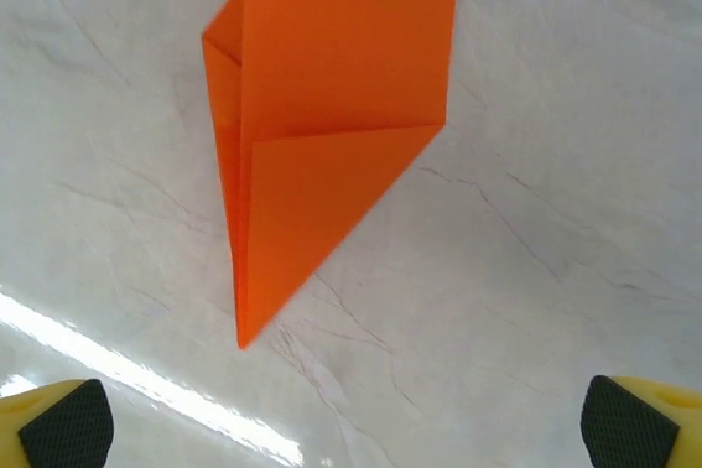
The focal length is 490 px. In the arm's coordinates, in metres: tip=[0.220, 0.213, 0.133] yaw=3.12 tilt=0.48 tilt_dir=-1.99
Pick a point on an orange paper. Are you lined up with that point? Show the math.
Orange paper: at (326, 51)
Going straight down, the gripper lands at: (289, 296)
Offset right in the image ≈ 0.016 m
Offset up in the image ≈ 0.104 m
Image right, in the arm's axes = (cos(yaw), sin(yaw)) = (cos(3.12), sin(3.12)) = (-1.000, 0.022)
Image up, in the arm's axes = (-sin(yaw), cos(yaw)) = (-0.022, -1.000)
Move = offset right × image right + offset up × image up = 0.016 × (-1.000, 0.022) + 0.104 × (-0.022, -1.000) = (-0.018, -0.104) m
Goal = tip + move = (0.220, 0.213) + (-0.018, -0.104) = (0.202, 0.109) m
Length of the move = √((-0.018)² + (-0.104)²) = 0.106 m
Lined up (within 0.02 m)? 0.106 ≥ 0.02, so no
